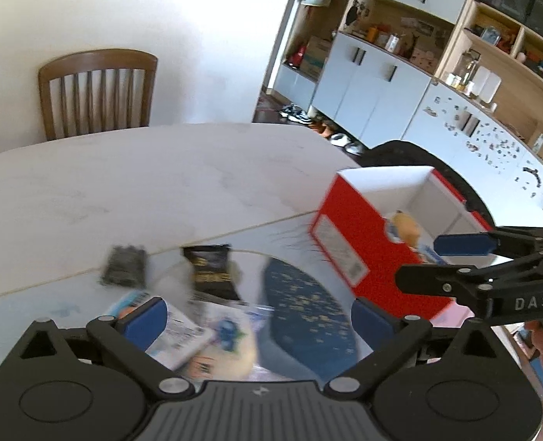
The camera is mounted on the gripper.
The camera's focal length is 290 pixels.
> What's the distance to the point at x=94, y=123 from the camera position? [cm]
95.8 centimeters
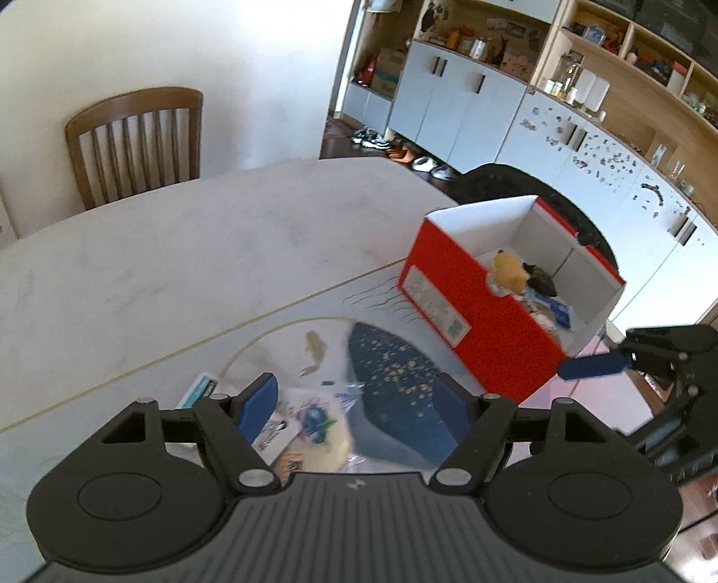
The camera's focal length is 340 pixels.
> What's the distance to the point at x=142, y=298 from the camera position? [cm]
32.1 centimeters
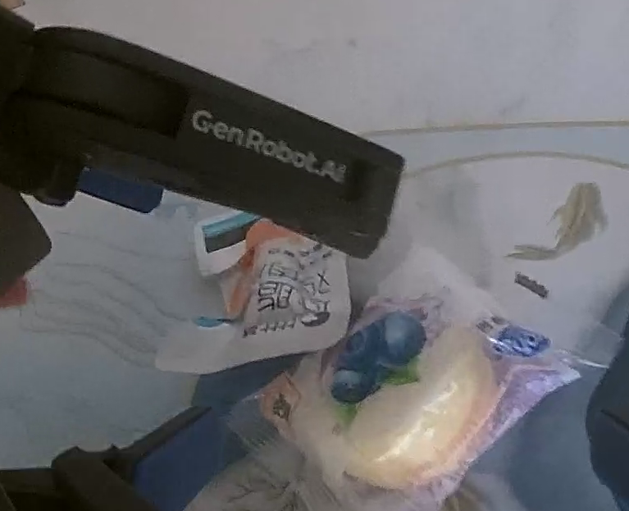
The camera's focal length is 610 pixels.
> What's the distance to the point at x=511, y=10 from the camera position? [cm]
34.4 centimeters
